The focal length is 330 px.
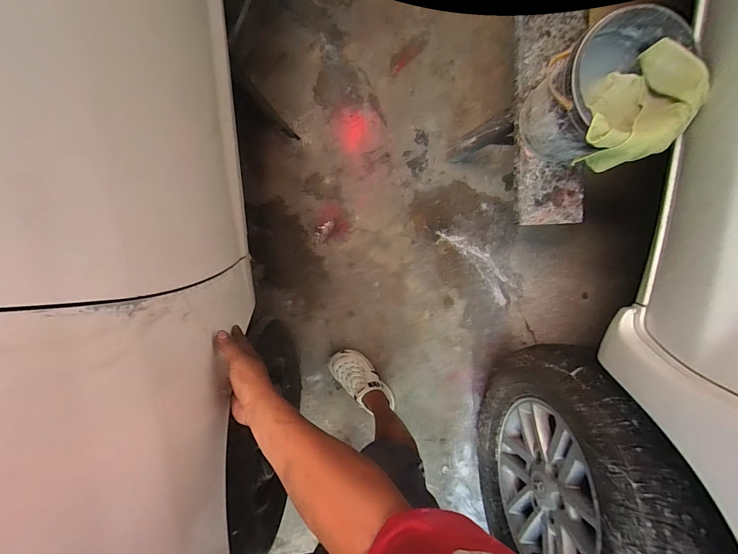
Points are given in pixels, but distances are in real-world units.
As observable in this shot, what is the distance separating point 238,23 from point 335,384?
1.11 meters

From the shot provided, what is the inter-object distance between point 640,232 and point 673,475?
2.408ft

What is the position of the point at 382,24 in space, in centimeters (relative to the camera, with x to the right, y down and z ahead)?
(4.5, -87.5, 114.1)

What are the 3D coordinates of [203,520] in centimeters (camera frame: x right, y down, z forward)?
(-23.7, 34.9, 47.2)

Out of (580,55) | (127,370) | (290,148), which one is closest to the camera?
(127,370)

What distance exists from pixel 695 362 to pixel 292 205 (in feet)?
3.62

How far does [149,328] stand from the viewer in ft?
1.26

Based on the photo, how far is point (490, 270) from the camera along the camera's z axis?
121.4 cm

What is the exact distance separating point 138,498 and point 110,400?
0.12 metres

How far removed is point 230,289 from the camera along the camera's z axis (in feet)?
2.06

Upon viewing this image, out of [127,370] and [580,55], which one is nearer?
[127,370]

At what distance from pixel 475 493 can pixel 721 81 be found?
136.9 centimetres

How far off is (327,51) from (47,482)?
1.29 meters

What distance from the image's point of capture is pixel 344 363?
1.16m

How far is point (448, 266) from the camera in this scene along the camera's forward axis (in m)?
1.20

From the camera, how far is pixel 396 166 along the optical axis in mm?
1175

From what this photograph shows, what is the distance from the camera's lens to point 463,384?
1.24 meters

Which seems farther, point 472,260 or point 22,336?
point 472,260

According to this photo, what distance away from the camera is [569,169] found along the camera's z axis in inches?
31.75

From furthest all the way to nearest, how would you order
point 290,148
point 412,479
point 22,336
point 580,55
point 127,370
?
point 290,148
point 412,479
point 580,55
point 127,370
point 22,336

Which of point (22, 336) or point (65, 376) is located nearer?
point (22, 336)

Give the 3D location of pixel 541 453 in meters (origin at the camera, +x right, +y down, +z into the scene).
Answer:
(0.491, 0.501, 0.936)

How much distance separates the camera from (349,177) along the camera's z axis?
1166mm
